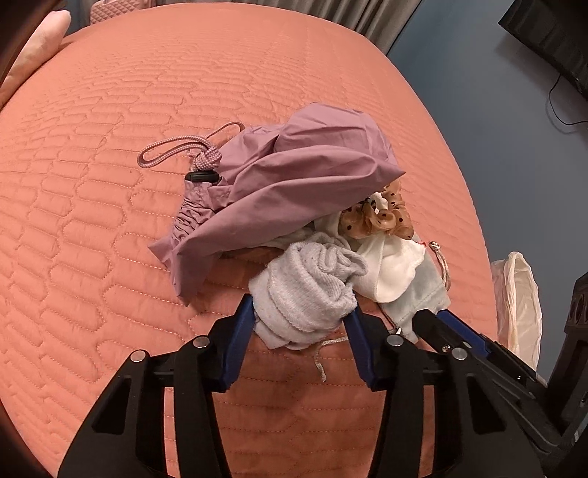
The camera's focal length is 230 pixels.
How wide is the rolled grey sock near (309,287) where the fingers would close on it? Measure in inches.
About 1.7 inches

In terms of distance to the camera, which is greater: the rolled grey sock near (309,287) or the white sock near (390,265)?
The white sock

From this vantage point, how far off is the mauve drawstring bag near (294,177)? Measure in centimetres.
About 8.9 centimetres

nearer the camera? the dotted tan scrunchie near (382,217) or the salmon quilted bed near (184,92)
The dotted tan scrunchie

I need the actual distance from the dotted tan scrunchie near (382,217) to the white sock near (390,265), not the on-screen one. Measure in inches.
About 1.4 inches

